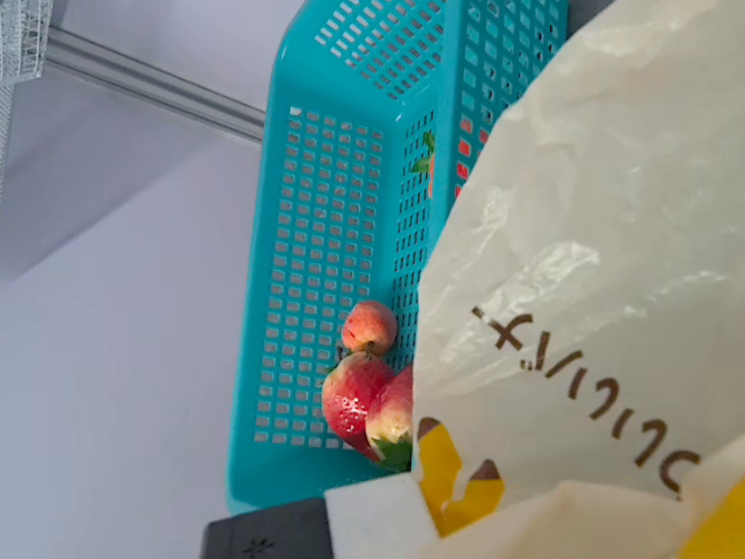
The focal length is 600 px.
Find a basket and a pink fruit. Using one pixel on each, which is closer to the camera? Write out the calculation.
Basket: at (362, 130), depth ~ 50.8 cm
Pink fruit: at (356, 384), depth ~ 42.6 cm
Depths: 42.6 < 50.8
Closer to the camera: pink fruit
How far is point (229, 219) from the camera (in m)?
0.80
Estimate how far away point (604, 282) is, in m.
0.15
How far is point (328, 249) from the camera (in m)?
0.49
